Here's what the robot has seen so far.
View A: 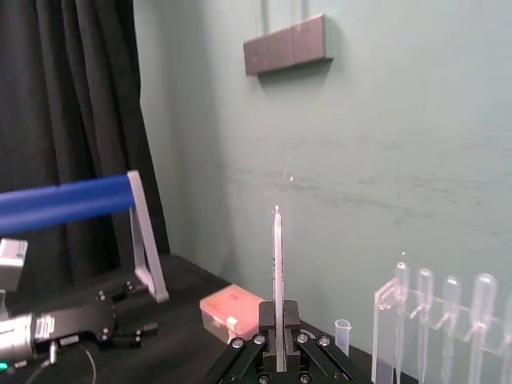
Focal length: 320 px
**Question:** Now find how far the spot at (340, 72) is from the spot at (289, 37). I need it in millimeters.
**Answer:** 149mm

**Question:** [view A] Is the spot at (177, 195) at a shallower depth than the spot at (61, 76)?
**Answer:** No

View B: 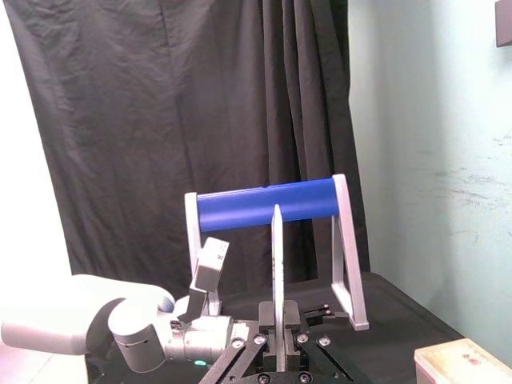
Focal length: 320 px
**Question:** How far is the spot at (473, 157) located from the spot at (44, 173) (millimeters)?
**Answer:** 1616mm

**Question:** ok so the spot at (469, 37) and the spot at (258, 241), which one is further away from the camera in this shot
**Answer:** The spot at (258, 241)

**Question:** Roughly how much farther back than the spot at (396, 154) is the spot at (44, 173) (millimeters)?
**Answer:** 304mm

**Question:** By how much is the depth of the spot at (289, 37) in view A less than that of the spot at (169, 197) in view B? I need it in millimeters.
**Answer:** 593mm

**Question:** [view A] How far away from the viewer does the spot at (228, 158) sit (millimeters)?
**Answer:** 1071mm

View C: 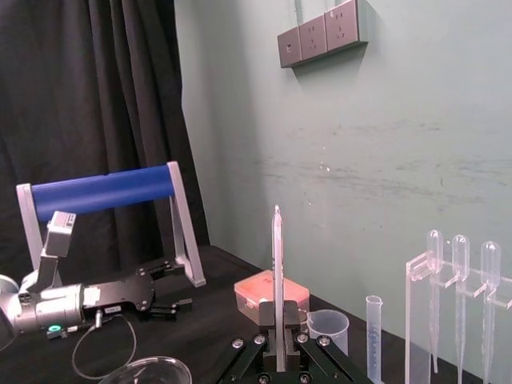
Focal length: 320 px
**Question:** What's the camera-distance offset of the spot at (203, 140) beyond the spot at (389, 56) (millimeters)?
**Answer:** 786mm

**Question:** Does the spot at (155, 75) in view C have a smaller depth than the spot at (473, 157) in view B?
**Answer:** No

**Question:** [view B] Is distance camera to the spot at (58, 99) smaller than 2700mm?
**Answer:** Yes

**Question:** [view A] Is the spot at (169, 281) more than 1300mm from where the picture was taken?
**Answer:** No

